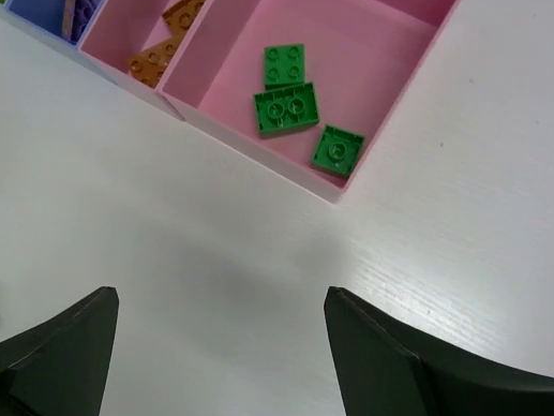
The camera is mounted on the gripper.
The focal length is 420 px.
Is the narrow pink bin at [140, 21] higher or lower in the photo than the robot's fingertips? The narrow pink bin at [140, 21] is higher in the photo.
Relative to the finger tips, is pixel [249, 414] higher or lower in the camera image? In the camera image, pixel [249, 414] appears lower than the finger tips.
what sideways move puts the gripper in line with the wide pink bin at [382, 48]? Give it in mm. For the wide pink bin at [382, 48]: 128 millimetres right.
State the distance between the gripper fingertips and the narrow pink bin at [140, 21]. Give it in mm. 297 millimetres away.
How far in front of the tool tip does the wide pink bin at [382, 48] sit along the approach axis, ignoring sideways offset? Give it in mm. About 249 millimetres.
